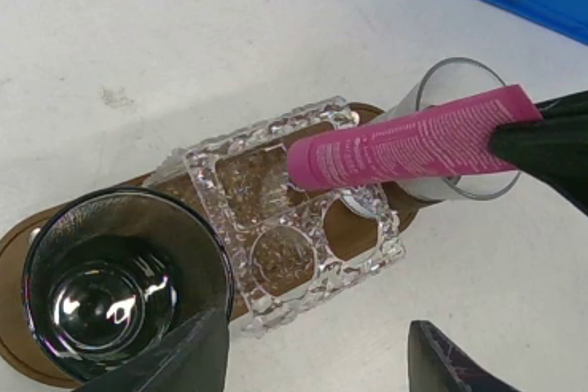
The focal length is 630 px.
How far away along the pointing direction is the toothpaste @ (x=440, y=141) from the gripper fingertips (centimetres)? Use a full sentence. Projected onto the approach axis, the distance from the fingertips to the toothpaste @ (x=440, y=141) comes to 11.6 cm.
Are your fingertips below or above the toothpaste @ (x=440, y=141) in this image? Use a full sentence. The fingertips appear below the toothpaste @ (x=440, y=141) in the image.
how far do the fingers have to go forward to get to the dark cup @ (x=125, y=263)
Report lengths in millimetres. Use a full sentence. Counting only the direction the gripper points, the dark cup @ (x=125, y=263) is ahead of the jaw tips by 104 mm.
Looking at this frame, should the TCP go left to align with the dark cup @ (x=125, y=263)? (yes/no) yes
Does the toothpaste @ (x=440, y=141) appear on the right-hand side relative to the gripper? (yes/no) yes
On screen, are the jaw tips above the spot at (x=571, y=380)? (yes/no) Yes.
